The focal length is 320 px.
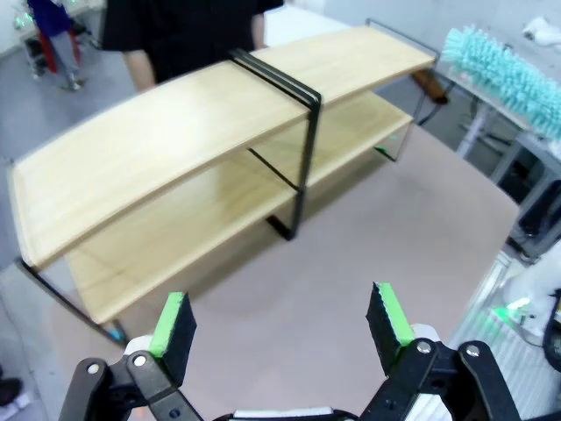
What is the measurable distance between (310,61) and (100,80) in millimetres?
2738

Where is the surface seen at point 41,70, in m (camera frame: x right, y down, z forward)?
(-2.715, -1.643, 2.611)

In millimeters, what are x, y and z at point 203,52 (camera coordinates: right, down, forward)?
(-201, -428, 746)

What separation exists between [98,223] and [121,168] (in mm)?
77

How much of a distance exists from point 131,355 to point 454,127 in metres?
2.798

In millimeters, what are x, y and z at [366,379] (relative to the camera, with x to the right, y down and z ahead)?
(161, 304, 522)

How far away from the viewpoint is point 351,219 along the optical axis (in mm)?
735

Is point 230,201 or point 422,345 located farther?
point 230,201

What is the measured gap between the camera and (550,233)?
1449mm

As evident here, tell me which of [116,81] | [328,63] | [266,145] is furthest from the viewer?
[116,81]

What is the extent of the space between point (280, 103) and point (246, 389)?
0.472 m

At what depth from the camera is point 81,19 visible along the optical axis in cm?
259.4

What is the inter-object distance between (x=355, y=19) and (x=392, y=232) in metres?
2.929

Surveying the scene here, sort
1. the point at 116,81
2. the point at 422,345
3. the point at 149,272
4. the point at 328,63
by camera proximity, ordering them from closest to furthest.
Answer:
the point at 422,345, the point at 149,272, the point at 328,63, the point at 116,81

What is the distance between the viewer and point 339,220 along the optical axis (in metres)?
0.731

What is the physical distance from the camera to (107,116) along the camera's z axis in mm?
400

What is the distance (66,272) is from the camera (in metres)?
0.581

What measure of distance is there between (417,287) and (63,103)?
2.933m

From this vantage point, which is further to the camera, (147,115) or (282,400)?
(282,400)

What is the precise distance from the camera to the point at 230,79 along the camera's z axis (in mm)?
459

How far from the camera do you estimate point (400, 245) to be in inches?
27.59

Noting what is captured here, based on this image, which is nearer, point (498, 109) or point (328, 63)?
point (328, 63)

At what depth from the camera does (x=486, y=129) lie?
2.242 m
